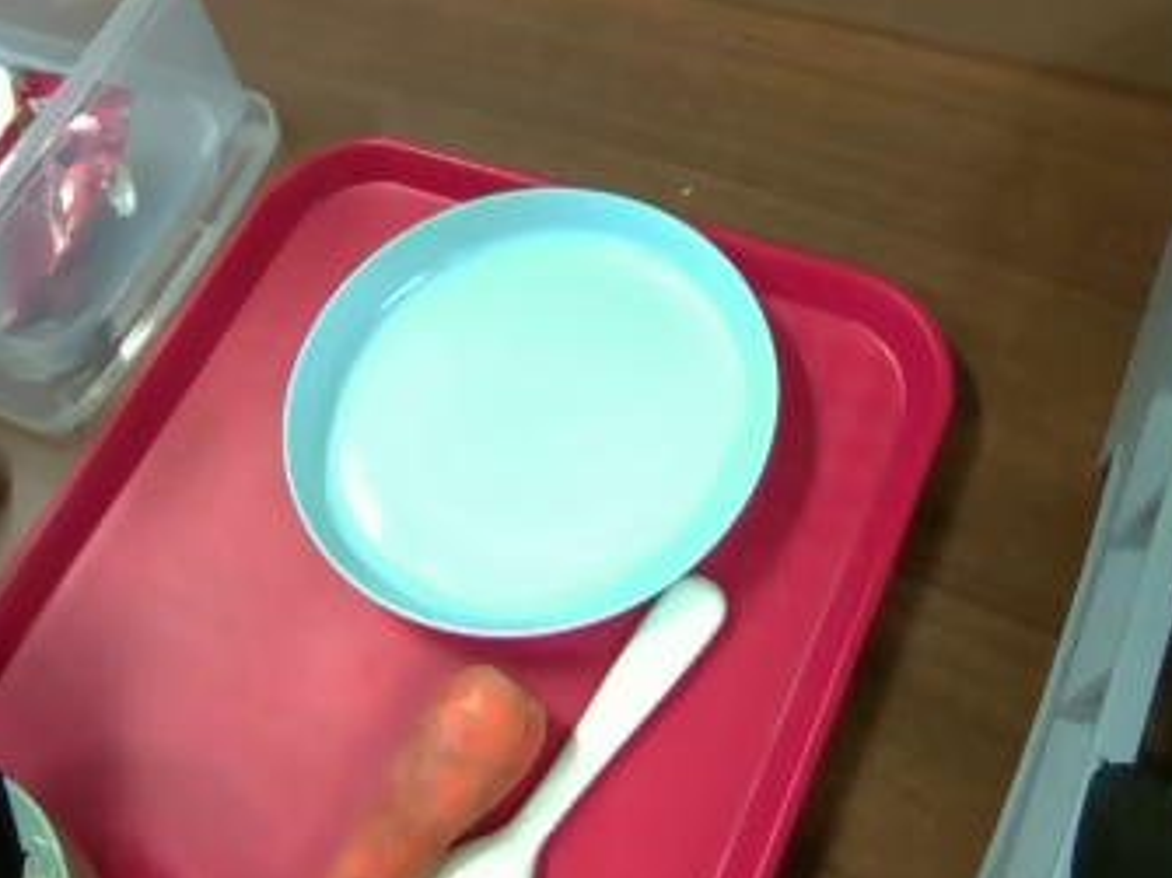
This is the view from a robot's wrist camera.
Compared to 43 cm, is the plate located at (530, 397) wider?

Nope

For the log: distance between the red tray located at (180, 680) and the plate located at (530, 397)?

16.5 cm

